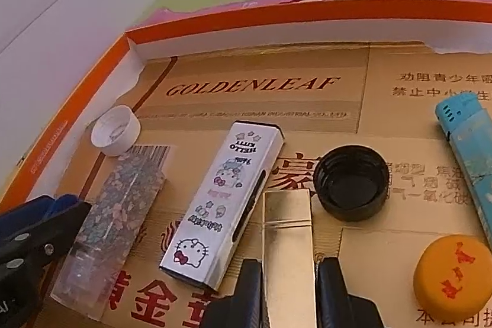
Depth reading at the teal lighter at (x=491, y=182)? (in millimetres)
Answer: Roughly 127 millimeters.
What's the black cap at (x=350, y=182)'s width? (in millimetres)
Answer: Roughly 30 millimeters.
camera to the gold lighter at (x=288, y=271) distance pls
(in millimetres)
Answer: Roughly 118 millimeters.
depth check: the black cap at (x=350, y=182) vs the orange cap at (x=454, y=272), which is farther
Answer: The black cap.
